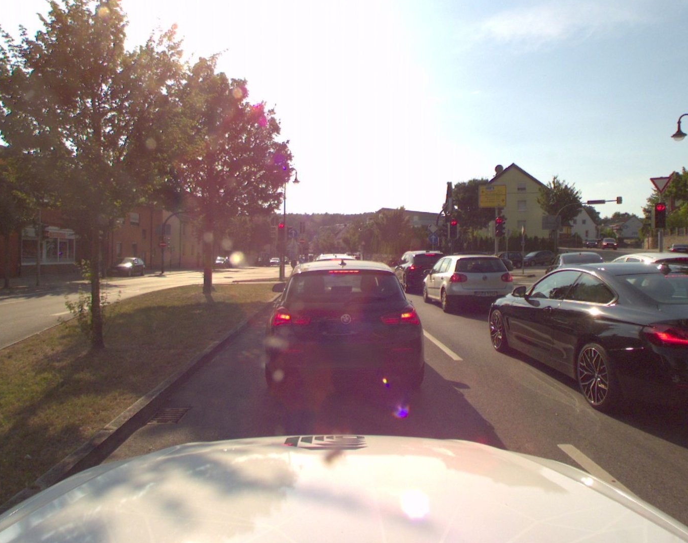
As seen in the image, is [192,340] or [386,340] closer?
[386,340]

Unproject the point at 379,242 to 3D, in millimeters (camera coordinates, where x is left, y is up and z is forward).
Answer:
(-5078, 4472, 76029)

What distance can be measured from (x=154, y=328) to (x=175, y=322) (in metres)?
1.04

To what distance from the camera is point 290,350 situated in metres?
4.99

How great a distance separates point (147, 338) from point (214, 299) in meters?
7.23

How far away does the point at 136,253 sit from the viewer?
48.6 m

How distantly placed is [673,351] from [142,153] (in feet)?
19.9

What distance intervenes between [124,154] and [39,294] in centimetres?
1671

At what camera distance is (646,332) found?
4294mm

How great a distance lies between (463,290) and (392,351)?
7511mm

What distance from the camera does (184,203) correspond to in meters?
16.0

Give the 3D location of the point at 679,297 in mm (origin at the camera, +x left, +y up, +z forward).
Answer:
(-3028, -224, 4653)

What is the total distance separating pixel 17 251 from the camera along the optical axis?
30053mm

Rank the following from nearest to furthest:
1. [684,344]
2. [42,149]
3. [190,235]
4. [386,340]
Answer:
[684,344]
[386,340]
[42,149]
[190,235]

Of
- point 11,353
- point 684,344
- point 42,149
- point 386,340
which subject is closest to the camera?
point 684,344

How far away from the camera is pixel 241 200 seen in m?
16.3

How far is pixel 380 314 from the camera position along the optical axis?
16.7ft

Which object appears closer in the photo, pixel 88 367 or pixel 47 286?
pixel 88 367

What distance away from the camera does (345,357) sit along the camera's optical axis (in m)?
5.04

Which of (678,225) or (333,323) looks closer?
(333,323)

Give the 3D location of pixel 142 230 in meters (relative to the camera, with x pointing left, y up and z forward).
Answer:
(21.22, 4.23, 49.73)

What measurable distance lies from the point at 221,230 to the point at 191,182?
48.1 meters

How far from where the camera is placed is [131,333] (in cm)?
864
